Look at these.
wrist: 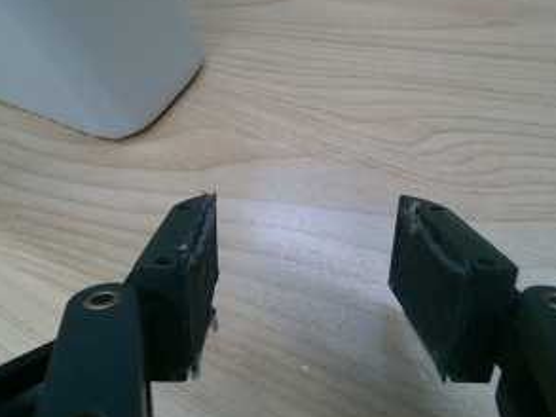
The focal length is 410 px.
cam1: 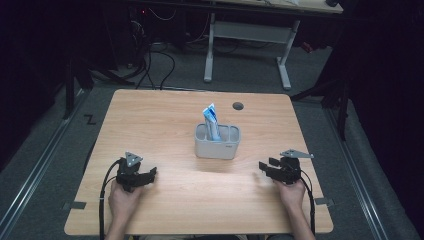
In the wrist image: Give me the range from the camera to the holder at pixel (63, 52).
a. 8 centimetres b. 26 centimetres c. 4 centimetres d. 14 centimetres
d
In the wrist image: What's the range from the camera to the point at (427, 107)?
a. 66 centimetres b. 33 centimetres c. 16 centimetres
c
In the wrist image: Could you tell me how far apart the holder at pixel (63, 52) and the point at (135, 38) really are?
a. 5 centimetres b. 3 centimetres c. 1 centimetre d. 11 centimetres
b
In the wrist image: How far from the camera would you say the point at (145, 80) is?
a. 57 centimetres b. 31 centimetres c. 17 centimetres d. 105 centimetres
c
